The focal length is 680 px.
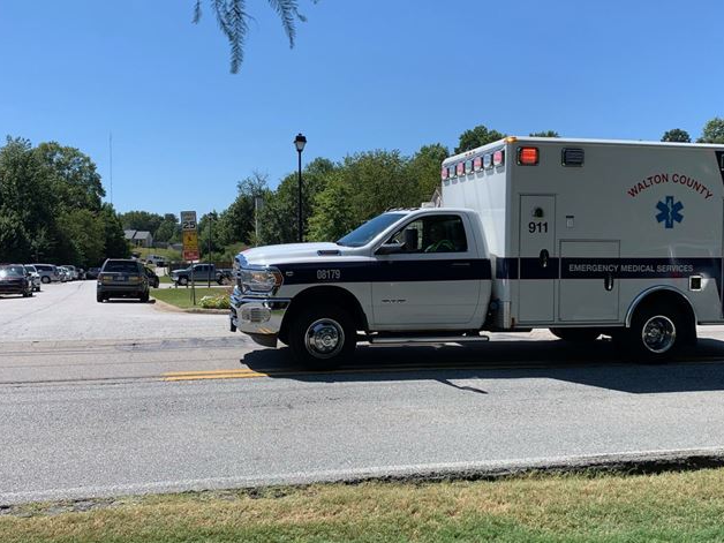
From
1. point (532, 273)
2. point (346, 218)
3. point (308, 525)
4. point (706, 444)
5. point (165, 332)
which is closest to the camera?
point (308, 525)

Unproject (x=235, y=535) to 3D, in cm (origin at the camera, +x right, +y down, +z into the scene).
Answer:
(-70, 146, 376)

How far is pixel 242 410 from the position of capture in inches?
277

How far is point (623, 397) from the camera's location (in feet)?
25.5

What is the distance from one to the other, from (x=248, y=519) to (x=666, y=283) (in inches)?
297

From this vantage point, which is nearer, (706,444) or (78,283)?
(706,444)

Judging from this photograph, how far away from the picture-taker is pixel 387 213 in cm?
1000

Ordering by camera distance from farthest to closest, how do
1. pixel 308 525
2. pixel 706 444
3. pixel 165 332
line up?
pixel 165 332 > pixel 706 444 > pixel 308 525

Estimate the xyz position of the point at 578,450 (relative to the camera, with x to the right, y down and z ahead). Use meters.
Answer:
(1.81, 1.49, 5.64)

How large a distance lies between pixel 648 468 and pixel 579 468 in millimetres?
547

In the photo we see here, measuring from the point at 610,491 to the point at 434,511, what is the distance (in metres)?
1.25

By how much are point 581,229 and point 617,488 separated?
17.7 ft

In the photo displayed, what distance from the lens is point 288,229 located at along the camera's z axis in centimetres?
7845

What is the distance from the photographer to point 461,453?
5.55 m

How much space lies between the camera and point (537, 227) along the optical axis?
30.2 ft

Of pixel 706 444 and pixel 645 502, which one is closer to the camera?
pixel 645 502

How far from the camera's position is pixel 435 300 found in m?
9.27

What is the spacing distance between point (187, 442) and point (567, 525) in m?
3.37

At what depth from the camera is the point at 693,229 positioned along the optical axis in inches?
377

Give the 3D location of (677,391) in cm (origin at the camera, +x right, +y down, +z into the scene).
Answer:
(378, 144, 809)

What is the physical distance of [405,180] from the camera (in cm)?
5756

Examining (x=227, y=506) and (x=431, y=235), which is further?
(x=431, y=235)

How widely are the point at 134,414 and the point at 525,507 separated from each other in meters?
4.30
